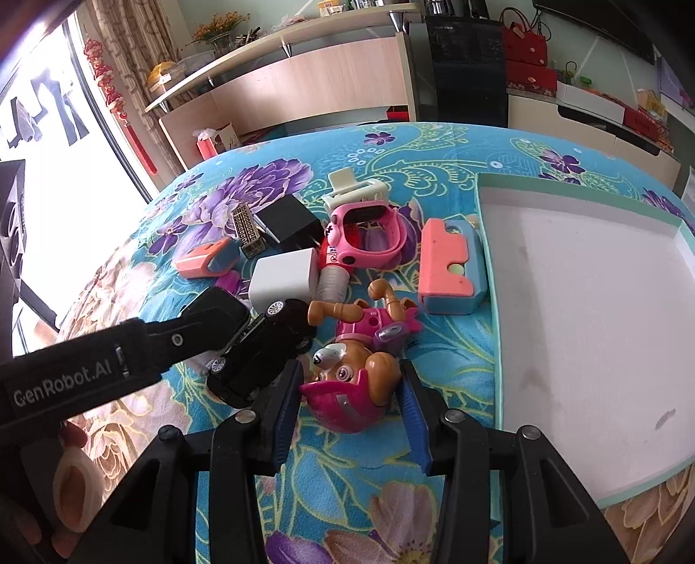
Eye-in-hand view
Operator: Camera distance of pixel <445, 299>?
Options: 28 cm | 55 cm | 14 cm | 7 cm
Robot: 14 cm
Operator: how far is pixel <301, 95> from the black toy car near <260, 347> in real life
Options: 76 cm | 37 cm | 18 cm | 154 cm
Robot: 154 cm
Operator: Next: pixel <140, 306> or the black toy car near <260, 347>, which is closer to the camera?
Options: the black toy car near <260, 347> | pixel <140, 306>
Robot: the black toy car near <260, 347>
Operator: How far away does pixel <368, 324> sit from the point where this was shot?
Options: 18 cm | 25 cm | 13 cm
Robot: 13 cm
